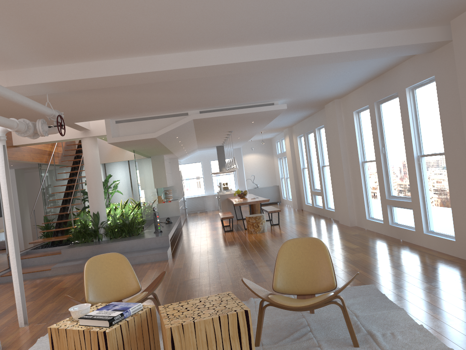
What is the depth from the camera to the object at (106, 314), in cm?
281.1
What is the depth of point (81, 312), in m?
2.84
